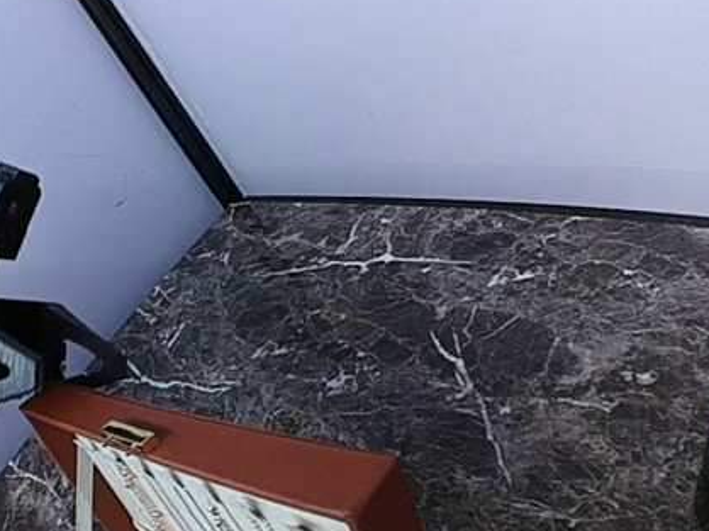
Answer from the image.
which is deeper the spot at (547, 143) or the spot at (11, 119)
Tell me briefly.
The spot at (11, 119), I'd say.

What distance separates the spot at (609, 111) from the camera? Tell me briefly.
Roughly 477 millimetres from the viewpoint.

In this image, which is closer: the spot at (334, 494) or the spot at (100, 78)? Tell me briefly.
The spot at (334, 494) sits closer.

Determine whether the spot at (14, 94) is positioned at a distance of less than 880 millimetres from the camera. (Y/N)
Y

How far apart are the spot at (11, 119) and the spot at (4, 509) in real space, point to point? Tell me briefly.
Looks like 504 millimetres.

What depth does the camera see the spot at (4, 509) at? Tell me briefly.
Its depth is about 566 millimetres.

